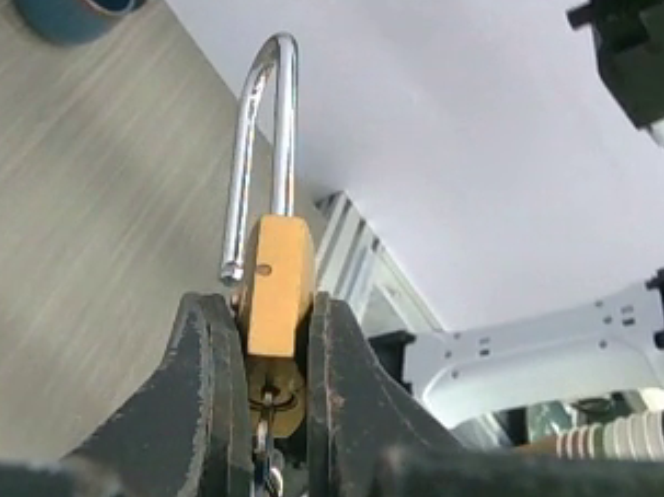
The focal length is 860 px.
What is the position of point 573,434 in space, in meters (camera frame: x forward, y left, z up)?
(1.027, -0.279, -0.215)

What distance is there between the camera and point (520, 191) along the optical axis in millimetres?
929

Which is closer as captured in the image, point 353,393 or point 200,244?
point 353,393

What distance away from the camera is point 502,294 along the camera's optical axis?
1032 mm

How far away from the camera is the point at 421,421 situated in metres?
0.088

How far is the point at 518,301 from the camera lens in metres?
1.032

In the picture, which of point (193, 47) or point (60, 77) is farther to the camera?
point (193, 47)

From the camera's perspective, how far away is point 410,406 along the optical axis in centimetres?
9.4

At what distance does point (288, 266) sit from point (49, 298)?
0.505 metres

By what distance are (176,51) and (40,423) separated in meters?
0.393

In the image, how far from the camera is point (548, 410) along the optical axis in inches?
48.42

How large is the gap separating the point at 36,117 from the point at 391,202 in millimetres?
451

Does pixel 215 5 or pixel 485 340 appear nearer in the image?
pixel 485 340

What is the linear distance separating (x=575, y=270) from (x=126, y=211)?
52.9 centimetres

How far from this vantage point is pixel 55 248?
616 millimetres

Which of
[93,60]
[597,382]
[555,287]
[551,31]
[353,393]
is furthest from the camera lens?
[555,287]

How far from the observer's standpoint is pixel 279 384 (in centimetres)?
12.3

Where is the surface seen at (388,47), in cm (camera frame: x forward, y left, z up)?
(85.3, -5.6, 20.2)

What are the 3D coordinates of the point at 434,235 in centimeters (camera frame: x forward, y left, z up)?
(99.7, -11.7, 1.6)

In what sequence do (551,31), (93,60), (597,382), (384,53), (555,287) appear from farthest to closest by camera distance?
(555,287), (384,53), (551,31), (93,60), (597,382)

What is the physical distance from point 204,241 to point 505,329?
0.914ft

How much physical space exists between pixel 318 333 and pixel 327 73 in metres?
0.796

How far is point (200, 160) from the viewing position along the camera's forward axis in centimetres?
78.9
